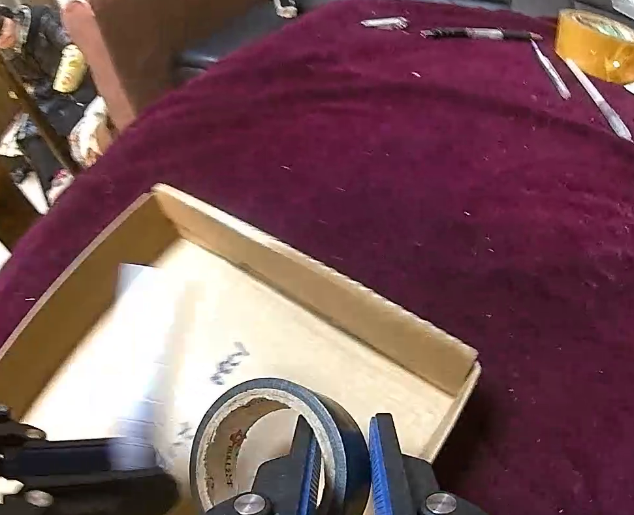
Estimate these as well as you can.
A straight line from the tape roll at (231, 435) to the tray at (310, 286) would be 0.071 m long.
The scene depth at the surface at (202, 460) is 0.116 m.
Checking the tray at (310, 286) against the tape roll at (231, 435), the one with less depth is the tape roll.
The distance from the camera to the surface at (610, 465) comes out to 0.116 m.
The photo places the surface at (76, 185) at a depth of 0.316 m.
